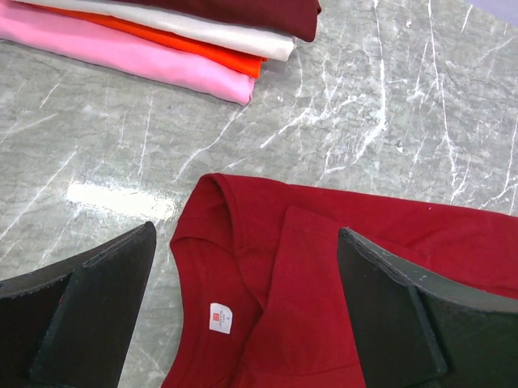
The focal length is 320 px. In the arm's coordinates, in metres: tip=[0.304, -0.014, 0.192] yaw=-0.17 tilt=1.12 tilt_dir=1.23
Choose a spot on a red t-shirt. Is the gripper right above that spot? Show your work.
Red t-shirt: at (254, 242)
Spot straight below the gripper: (195, 248)
Offset right in the picture ≈ 0.061 m
Offset up in the picture ≈ 0.009 m
Picture right, in the arm's axes = (cos(yaw), sin(yaw)) = (cos(-0.17), sin(-0.17)) = (0.986, -0.169)
Picture up, in the arm's axes = (-sin(yaw), cos(yaw)) = (0.169, 0.986)
Move = offset right × picture right + offset up × picture up = 0.061 × (0.986, -0.169) + 0.009 × (0.169, 0.986) = (0.062, -0.001) m
Target = tip + move = (0.304, -0.014) + (0.062, -0.001) = (0.366, -0.015) m
Length of the move = √(0.062² + (-0.001)²) = 0.062 m
Lined up (within 0.02 m)? 0.062 ≥ 0.02, so no
